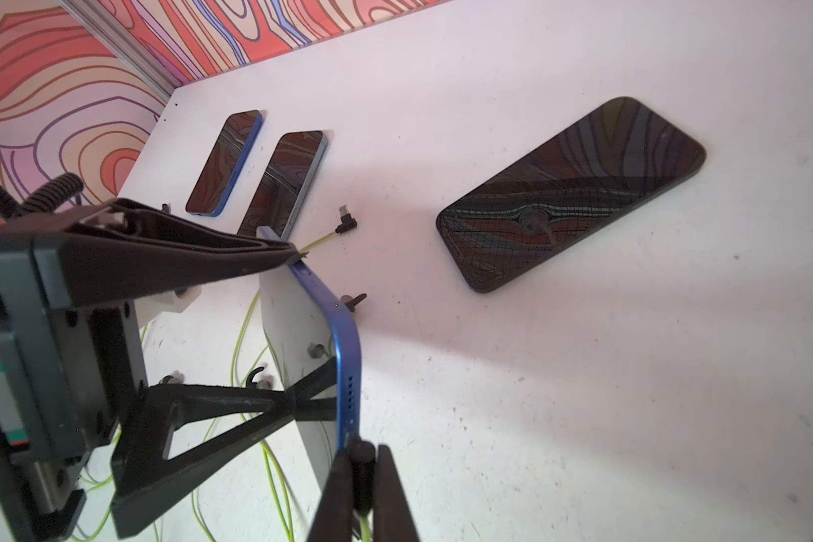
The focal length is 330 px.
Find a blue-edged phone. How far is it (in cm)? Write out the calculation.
Position in the image: (241, 125)
Edge pixels: (201, 215), (248, 111)
Span in the image = √((248 − 201)² + (215 − 111)²) = 114 px
Real span ≈ 14.8 cm
Depth = focal length × real span / span in the image = 330 × 14.8 / 114 = 42.8 cm
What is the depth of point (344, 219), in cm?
30.4
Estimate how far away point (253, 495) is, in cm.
24.9
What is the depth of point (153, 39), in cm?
60.9
